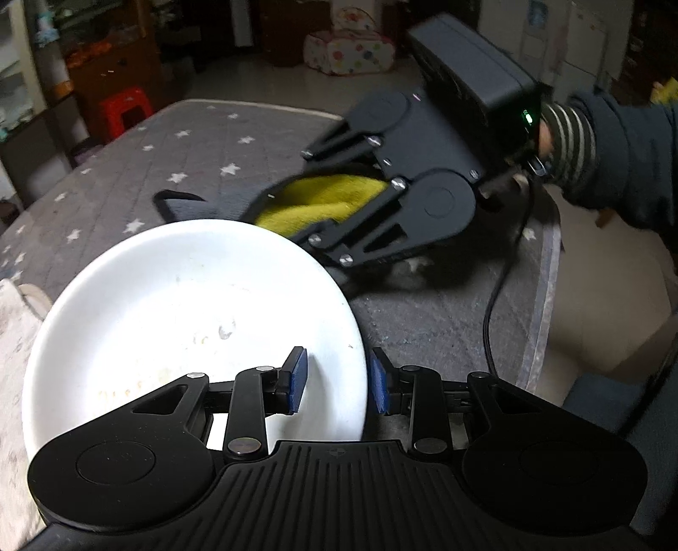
(1) What is the depth value of point x=312, y=35? Tell me briefly.
Solution: 267.9 centimeters or so.
(2) Estimate how far from the lens the star-patterned desk seen at x=204, y=148 is. Answer in a sentence.
Solution: It's about 37.4 centimeters away.
(3) Range to the white bowl seen at x=178, y=305? Answer in a sentence.
Solution: The white bowl seen at x=178, y=305 sits about 19.4 centimeters away.
(4) Is point x=255, y=30 at less than 240 centimeters from the camera? Answer yes or no.
Solution: no
(5) How much greater is the camera distance to point x=564, y=362 than to point x=79, y=343? Tell me briefly.
Solution: Close to 74.4 centimeters.
